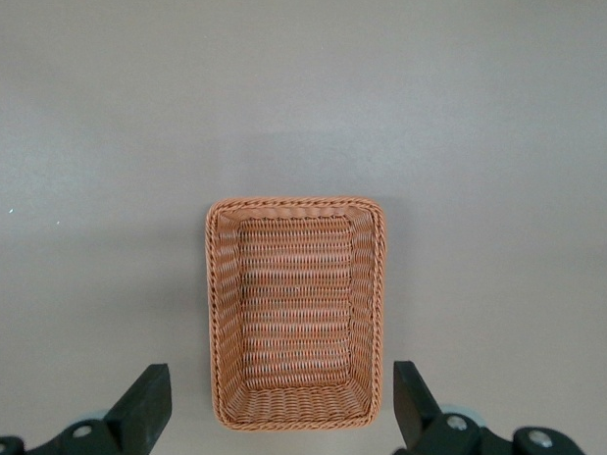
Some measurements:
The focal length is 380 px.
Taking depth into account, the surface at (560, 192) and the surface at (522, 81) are 0.17 metres apart.
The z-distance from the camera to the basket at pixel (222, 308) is 0.53 metres.
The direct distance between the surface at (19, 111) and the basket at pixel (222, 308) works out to 0.40 metres.
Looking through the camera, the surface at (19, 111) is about 0.54 metres away.
